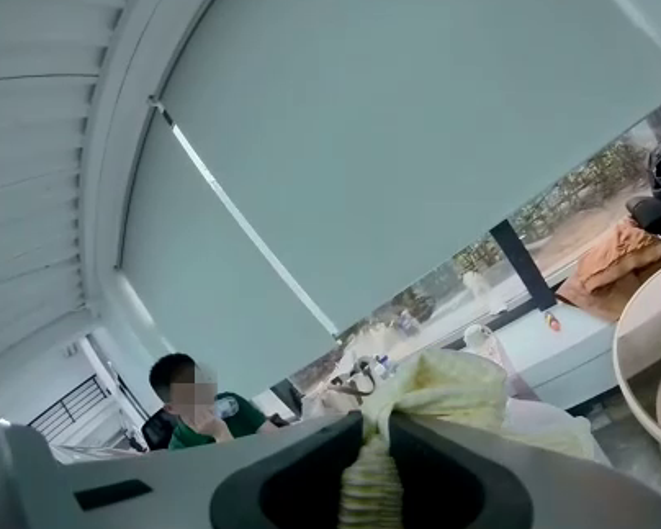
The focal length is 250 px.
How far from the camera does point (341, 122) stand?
87.1cm

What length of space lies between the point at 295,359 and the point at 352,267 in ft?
2.248

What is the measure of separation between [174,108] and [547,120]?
5.922 feet

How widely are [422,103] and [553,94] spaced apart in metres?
0.431

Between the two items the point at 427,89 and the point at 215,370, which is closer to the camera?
the point at 427,89

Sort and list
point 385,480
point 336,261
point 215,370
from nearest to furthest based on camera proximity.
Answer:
point 385,480
point 336,261
point 215,370

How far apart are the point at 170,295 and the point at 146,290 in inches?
18.42

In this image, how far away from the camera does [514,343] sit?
2.393ft

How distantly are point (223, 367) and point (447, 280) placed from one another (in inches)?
68.38

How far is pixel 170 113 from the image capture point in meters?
1.301

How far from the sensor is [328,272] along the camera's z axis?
1079mm

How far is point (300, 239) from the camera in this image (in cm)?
110.0

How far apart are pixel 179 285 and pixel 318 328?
117.7 cm

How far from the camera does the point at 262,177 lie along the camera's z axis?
1105 mm

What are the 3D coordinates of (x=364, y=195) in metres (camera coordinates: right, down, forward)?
(0.120, -0.258, 0.908)

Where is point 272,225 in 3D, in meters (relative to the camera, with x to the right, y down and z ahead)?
(-0.269, -0.182, 1.150)

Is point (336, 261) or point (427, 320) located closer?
point (336, 261)

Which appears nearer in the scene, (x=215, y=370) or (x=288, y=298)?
(x=288, y=298)

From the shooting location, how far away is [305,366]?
1.328 meters

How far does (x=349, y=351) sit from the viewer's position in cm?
163.5

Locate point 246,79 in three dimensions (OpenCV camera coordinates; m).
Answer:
(-0.407, -0.843, 1.008)

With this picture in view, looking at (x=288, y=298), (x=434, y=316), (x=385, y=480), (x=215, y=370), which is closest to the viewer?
(x=385, y=480)

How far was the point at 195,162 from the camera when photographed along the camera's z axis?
50.78 inches
